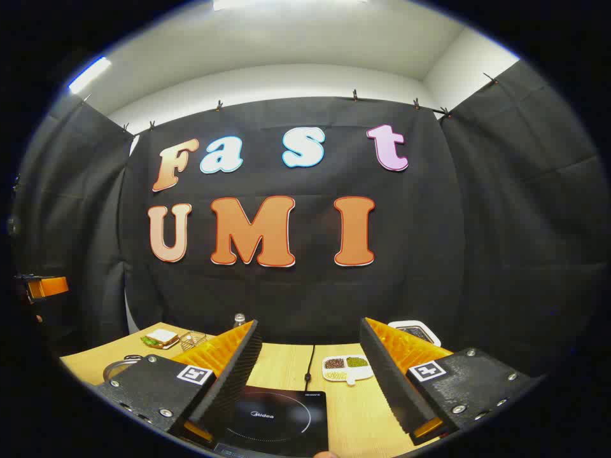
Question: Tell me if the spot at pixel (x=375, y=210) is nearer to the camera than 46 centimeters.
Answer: Nope.

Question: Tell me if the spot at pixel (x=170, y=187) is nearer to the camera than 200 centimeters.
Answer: Yep.

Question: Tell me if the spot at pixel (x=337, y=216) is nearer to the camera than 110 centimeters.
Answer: Yep.

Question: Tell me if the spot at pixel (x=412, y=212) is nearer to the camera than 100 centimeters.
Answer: Yep.

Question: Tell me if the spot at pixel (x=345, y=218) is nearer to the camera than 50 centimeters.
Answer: Nope.

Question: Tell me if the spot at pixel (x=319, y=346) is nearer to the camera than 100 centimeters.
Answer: Yep.

